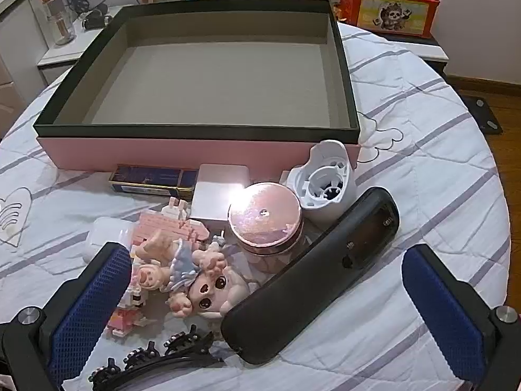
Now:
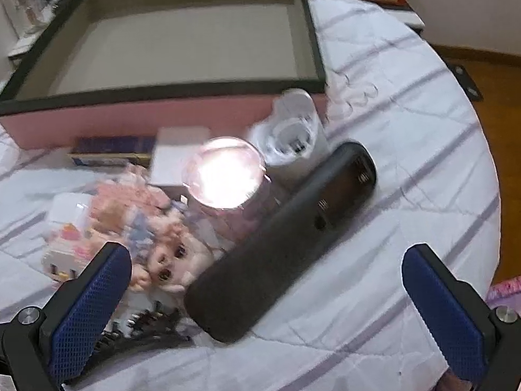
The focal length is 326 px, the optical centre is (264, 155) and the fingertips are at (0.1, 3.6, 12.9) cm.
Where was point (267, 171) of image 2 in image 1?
[302, 213]
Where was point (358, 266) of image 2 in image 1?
[378, 301]
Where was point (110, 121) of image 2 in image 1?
[151, 153]
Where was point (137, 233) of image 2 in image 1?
[183, 265]
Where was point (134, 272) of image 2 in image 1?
[178, 300]
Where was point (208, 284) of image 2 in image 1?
[242, 312]
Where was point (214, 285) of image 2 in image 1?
[247, 313]
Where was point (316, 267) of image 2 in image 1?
[340, 301]
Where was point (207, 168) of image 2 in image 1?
[249, 209]
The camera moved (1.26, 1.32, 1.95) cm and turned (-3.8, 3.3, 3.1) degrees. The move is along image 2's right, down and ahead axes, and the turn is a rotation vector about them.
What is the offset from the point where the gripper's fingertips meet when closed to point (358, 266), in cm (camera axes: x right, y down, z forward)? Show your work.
Same point in image 1: (378, 301)
Lens distortion: too large to triangulate
Depth ≈ 18.6 cm
Right of the camera ≈ 5.8 cm
Down from the camera ≈ 6.8 cm
From the fingertips = (right, down, depth) - fingertips = (5.8, 6.8, 18.6) - (0.1, 3.6, 12.9) = (5.7, 3.2, 5.7) cm
Would closing now pinch that exact spot? no
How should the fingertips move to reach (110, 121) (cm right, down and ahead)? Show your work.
Same point in image 1: (151, 153)
Lens distortion: too large to triangulate
Depth ≈ 22.7 cm
Right of the camera ≈ -11.7 cm
Down from the camera ≈ -2.6 cm
From the fingertips = (right, down, depth) - fingertips = (-11.7, -2.6, 22.7) - (0.1, 3.6, 12.9) = (-11.8, -6.2, 9.8) cm
Would closing now pinch that exact spot? no
